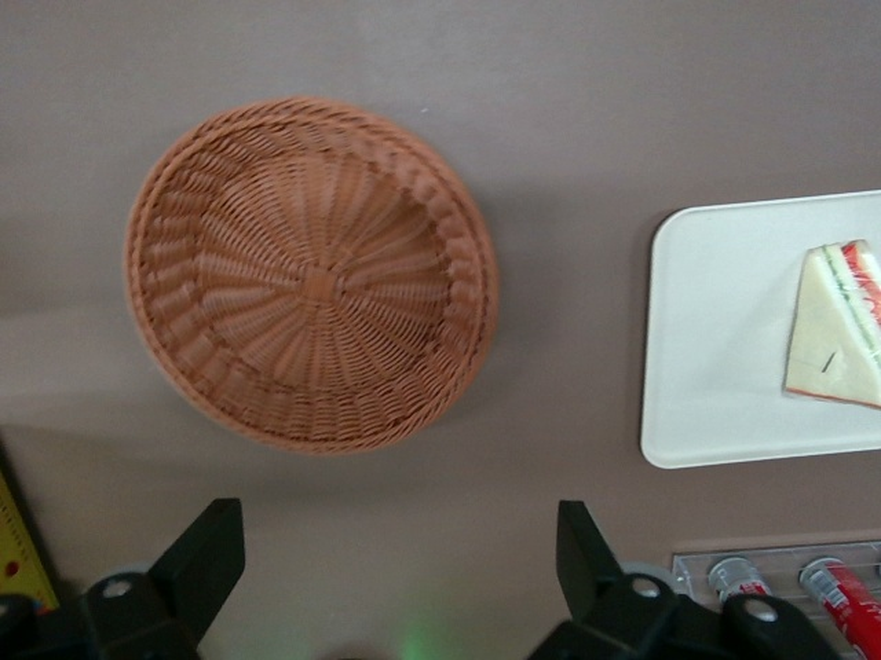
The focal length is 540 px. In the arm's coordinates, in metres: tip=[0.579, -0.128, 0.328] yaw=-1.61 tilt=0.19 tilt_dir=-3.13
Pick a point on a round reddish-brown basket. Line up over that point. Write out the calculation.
Round reddish-brown basket: at (310, 275)
Spot straight below the gripper: (423, 270)
Gap right in the image ≈ -0.098 m
Gap up in the image ≈ -0.005 m
Image right, in the arm's axes = (cos(yaw), sin(yaw)) = (cos(-1.61), sin(-1.61)) = (-0.039, -0.999)
Image up, in the arm's axes = (-sin(yaw), cos(yaw)) = (0.999, -0.039)
Move = gap right × image right + gap up × image up = -0.098 × (-0.039, -0.999) + (-0.005) × (0.999, -0.039) = (-0.001, 0.098) m
Target = tip + move = (0.579, -0.128) + (-0.001, 0.098) = (0.578, -0.030) m
Length of the move = √((-0.001)² + 0.098²) = 0.098 m
Already lined up (within 0.02 m)? 0.098 ≥ 0.02, so no
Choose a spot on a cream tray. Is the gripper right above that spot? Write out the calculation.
Cream tray: at (716, 345)
Spot straight below the gripper: (423, 270)
Gap right in the image ≈ 0.276 m
Gap up in the image ≈ -0.082 m
Image right, in the arm's axes = (cos(yaw), sin(yaw)) = (cos(-1.61), sin(-1.61)) = (-0.039, -0.999)
Image up, in the arm's axes = (-sin(yaw), cos(yaw)) = (0.999, -0.039)
Move = gap right × image right + gap up × image up = 0.276 × (-0.039, -0.999) + (-0.082) × (0.999, -0.039) = (-0.093, -0.273) m
Target = tip + move = (0.579, -0.128) + (-0.093, -0.273) = (0.486, -0.401) m
Length of the move = √((-0.093)² + (-0.273)²) = 0.288 m
Lined up (within 0.02 m)? 0.288 ≥ 0.02, so no
